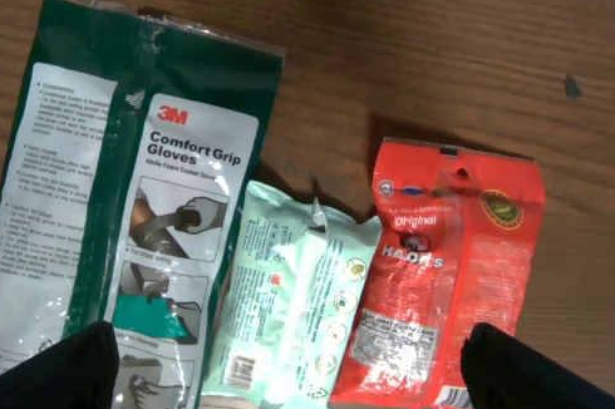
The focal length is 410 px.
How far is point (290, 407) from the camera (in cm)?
23.9
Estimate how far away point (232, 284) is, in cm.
22.7
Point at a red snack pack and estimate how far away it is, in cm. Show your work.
Position in the image: (458, 196)
Edge pixels: (372, 269), (522, 298)
Apparent size = √((522 − 372)² + (298 − 269)²) = 153 px
Actual size ≈ 8.8 cm
Depth = focal length × actual size ÷ apparent size = 410 × 8.8 ÷ 153 = 23.6 cm
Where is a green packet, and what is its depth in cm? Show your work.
Position in the image: (305, 249)
Edge pixels: (227, 292), (352, 326)
Apparent size = √((352 − 227)² + (326 − 292)²) = 130 px
Actual size ≈ 7.3 cm
Depth = focal length × actual size ÷ apparent size = 410 × 7.3 ÷ 130 = 23.0 cm
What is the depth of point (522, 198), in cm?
24.3
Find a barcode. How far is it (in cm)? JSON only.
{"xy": [241, 369], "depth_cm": 23.0}
